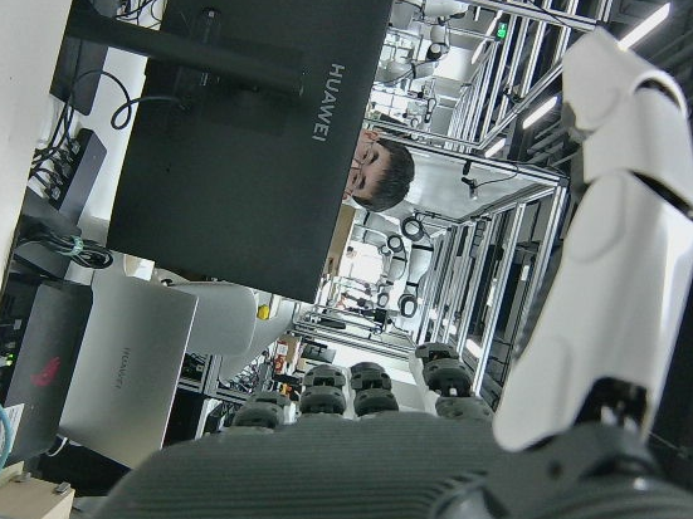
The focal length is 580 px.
How much more distant than the point at (x=117, y=101) is the point at (x=580, y=21) (centimeters)? Round it. Answer in JSON.
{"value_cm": 139}
How much more distant than the point at (x=620, y=514) is the point at (x=142, y=465) (centimeters)? Round it. Answer in JSON.
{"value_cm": 3}
How much more distant than the point at (x=574, y=510) is the point at (x=157, y=122) (centimeters)? Round it. Answer in JSON.
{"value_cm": 74}
For the log: distance between the point at (x=142, y=465) and the point at (x=580, y=21) (centimeters)? Round it. Answer in JSON.
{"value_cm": 263}
please estimate depth for the point at (x=267, y=424)
In centimeters, please. Round it. Answer in JSON.
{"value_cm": 17}
If you stretched a string from the point at (x=157, y=122) straight to the point at (x=267, y=424), how long would it be (centimeters)? Round it. Answer in JSON.
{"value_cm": 74}
